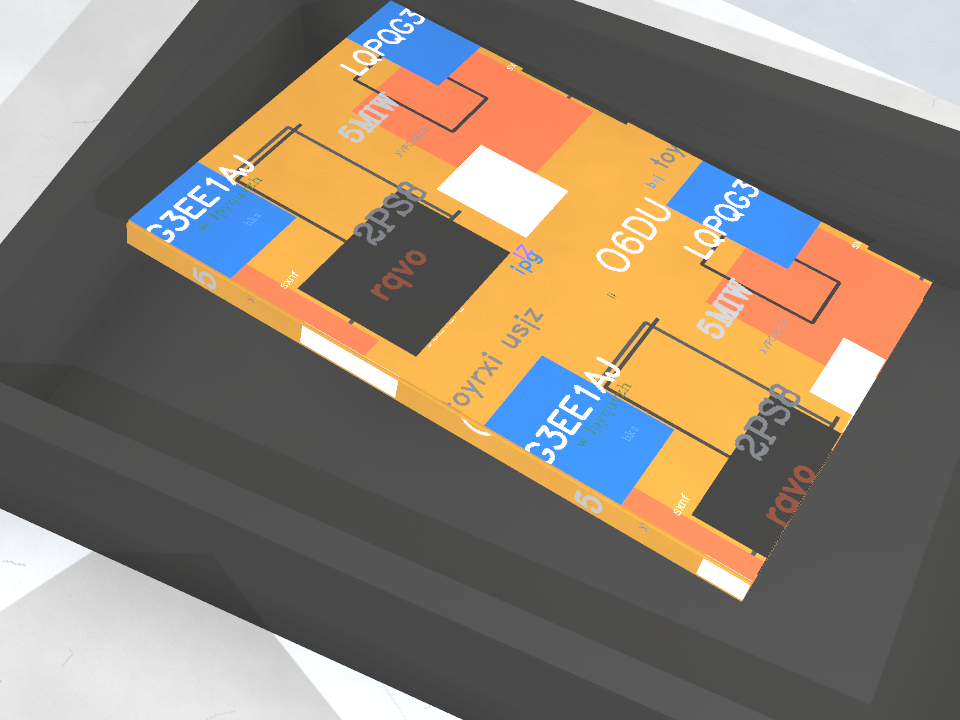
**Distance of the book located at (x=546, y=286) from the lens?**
55.3 centimetres

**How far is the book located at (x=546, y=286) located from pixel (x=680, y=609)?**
12.4 centimetres

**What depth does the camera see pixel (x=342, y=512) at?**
59.0 centimetres

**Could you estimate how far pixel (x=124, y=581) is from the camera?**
57.7 centimetres

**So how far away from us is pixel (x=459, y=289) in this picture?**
54.6 centimetres

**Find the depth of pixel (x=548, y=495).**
59.6 centimetres

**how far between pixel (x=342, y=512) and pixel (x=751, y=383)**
15.7 centimetres

